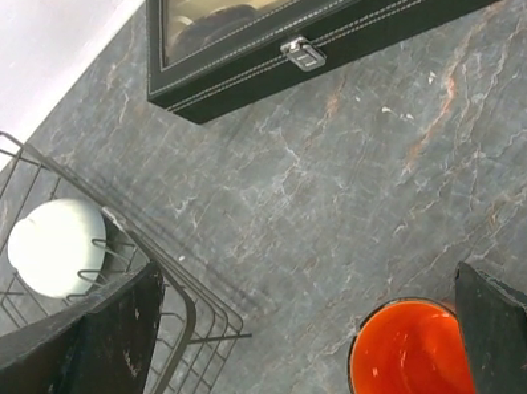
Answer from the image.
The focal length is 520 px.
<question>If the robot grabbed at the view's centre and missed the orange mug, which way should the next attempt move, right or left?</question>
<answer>right</answer>
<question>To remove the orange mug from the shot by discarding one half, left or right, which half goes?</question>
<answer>right</answer>
